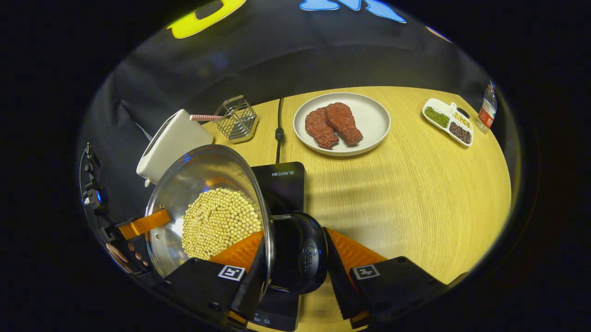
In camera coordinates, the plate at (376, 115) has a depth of eleven inches.
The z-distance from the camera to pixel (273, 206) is seven inches.
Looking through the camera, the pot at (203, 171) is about eight inches away.
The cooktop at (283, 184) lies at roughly eight inches from the camera.
